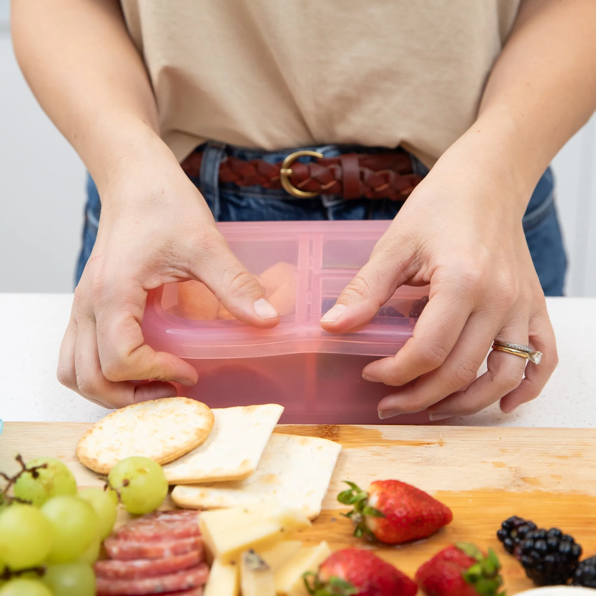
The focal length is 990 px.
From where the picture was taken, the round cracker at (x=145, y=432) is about 48.2 centimeters away.
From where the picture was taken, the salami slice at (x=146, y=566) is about 39.9 centimeters away.
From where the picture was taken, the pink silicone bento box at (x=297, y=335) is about 49.9 centimeters away.
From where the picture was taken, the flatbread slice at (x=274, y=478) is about 46.5 centimeters away.
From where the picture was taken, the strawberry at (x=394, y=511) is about 42.0 centimeters away.
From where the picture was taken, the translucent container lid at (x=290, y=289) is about 54.8 centimeters away.
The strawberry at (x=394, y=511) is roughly 2.8 centimeters across.
